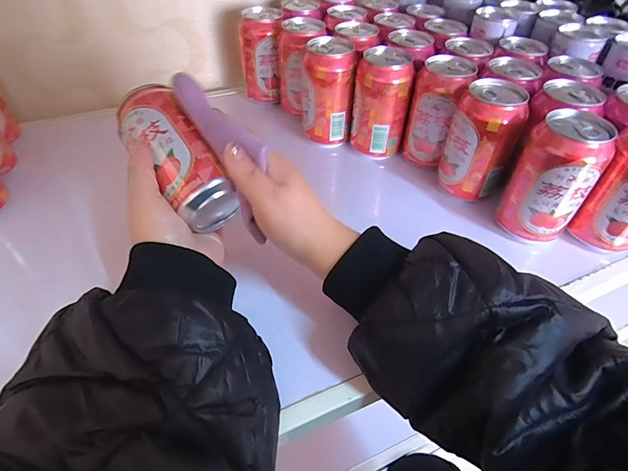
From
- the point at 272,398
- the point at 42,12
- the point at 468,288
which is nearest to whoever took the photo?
the point at 468,288

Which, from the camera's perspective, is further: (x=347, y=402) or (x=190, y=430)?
(x=347, y=402)

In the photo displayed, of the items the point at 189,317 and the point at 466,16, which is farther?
the point at 466,16

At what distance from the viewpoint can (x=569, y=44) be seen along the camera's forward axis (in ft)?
1.362

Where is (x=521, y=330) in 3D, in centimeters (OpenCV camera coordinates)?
(11.6, 5.3, 20.7)

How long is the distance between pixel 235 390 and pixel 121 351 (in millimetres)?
65

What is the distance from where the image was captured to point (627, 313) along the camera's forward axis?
863 mm

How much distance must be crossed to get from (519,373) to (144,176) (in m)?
0.265

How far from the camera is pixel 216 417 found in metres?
0.207

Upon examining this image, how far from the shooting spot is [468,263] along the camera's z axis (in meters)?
0.222

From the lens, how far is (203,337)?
21.8cm

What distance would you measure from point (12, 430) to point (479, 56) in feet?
1.646

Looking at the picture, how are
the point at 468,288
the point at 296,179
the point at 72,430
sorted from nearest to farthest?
the point at 72,430
the point at 468,288
the point at 296,179

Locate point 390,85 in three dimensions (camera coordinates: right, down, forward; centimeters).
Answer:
(8.2, -15.9, 39.9)

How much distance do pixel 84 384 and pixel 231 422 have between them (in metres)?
0.078

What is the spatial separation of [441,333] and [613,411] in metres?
0.093

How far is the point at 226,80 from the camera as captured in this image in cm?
60.2

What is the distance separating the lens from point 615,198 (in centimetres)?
32.4

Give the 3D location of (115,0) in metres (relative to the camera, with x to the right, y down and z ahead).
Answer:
(-0.253, -0.300, 0.487)

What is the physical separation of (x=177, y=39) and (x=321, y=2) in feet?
0.697

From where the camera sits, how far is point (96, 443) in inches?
7.03

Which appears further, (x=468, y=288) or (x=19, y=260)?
(x=19, y=260)

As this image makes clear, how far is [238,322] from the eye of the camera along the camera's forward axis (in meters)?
0.246
